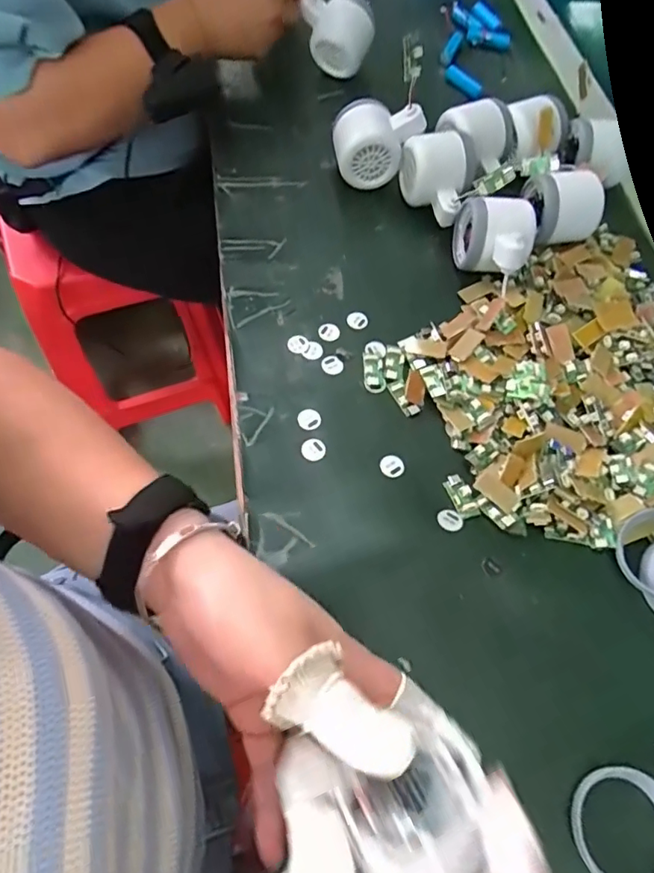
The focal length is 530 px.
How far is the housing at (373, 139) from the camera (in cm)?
52.7
